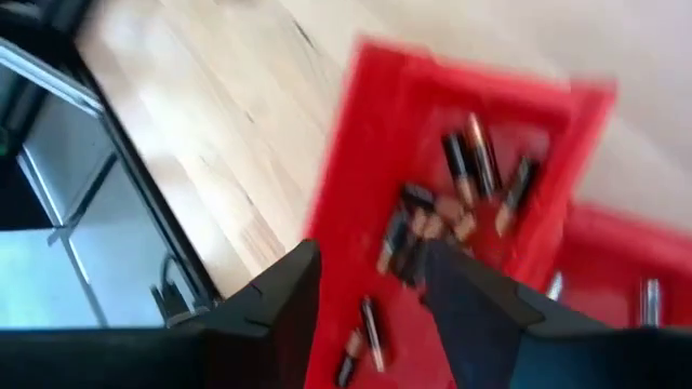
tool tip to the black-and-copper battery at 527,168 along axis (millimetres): 107
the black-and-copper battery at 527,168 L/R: right
